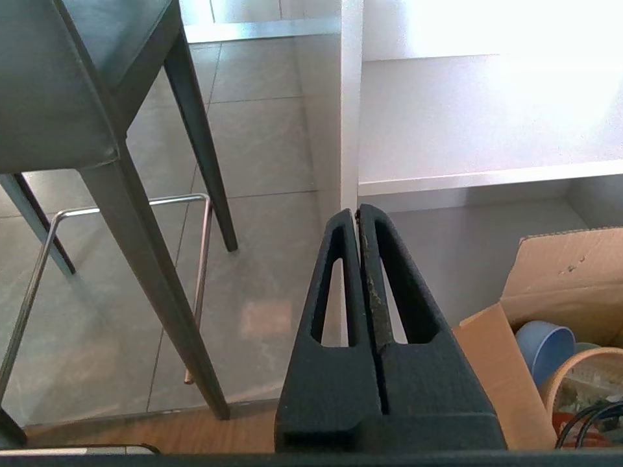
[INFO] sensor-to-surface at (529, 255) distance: 538 mm
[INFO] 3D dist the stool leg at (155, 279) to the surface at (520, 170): 424 mm
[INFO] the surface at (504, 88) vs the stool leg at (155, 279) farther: the surface at (504, 88)
